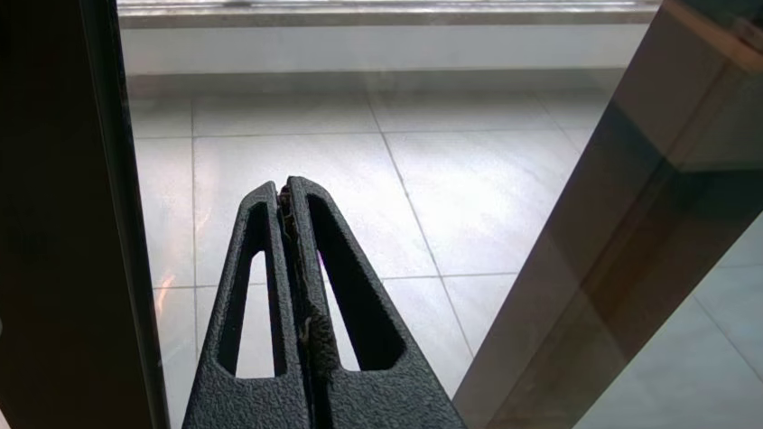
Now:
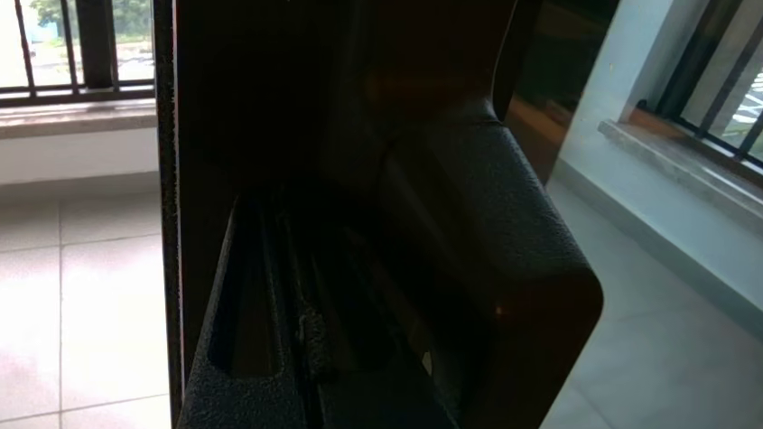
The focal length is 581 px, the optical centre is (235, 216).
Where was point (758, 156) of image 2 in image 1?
out of view
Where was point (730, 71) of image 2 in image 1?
out of view
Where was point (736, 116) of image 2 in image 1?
out of view
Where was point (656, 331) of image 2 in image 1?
out of view
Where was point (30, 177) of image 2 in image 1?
[167, 68]
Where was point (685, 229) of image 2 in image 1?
out of view
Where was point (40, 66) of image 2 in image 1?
out of view
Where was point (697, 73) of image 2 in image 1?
out of view
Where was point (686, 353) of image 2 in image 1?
out of view
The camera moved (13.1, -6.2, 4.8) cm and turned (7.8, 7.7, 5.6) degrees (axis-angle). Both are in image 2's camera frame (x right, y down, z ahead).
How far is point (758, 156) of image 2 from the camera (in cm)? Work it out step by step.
Match in image 1: out of view, so can't triangulate
Depth ≈ 154.6 cm
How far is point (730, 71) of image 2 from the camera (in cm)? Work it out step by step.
Match in image 1: out of view, so can't triangulate
Depth ≈ 162.6 cm
